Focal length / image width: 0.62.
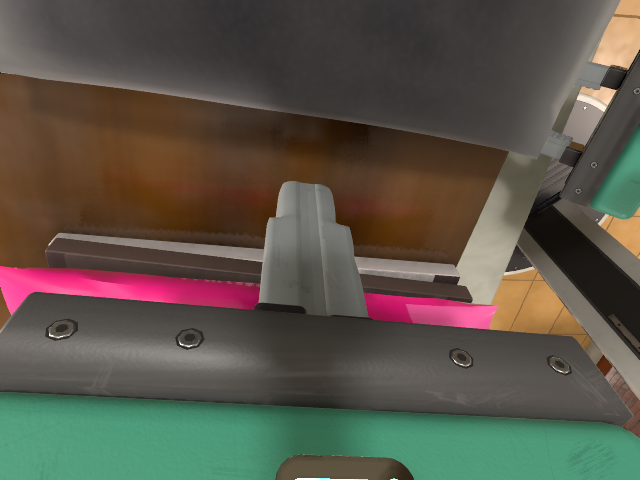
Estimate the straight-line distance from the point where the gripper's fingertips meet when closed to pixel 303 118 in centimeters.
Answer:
3.7

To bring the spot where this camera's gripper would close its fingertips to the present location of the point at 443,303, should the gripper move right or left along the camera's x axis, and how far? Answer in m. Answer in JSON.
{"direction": "right", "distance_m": 0.061}

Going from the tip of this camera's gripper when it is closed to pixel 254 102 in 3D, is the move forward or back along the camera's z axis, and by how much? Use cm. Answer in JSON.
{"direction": "back", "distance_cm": 3.7}

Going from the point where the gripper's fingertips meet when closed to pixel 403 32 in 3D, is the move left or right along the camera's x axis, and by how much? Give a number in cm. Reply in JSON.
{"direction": "right", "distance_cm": 2.9}

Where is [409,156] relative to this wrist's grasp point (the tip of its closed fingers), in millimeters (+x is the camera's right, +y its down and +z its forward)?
(47, -23, 16)

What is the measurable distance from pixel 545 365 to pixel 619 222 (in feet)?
5.961

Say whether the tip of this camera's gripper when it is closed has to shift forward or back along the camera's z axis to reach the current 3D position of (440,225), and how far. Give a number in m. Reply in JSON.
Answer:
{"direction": "forward", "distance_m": 0.038}

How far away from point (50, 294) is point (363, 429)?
60mm

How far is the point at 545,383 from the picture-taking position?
7.5 cm

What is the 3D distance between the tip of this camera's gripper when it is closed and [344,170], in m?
0.031

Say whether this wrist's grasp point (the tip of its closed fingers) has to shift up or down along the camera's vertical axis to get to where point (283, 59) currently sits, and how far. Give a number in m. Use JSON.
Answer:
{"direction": "up", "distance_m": 0.036}

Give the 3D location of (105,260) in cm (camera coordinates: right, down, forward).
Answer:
(-9.4, 0.9, 17.7)

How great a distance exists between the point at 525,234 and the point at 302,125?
3.663 feet

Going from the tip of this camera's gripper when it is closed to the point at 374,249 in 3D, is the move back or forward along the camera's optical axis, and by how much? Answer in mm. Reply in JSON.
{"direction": "forward", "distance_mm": 45}

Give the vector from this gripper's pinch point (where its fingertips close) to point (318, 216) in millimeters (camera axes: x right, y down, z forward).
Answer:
(6, 7, -26)

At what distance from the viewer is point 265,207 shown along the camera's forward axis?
191 mm

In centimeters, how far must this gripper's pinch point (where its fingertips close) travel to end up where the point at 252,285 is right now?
4.1

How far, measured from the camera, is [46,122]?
0.164 meters

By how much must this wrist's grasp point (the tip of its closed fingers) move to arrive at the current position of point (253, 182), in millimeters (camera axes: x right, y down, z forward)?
(-24, -12, 19)

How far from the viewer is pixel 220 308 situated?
3.04 inches
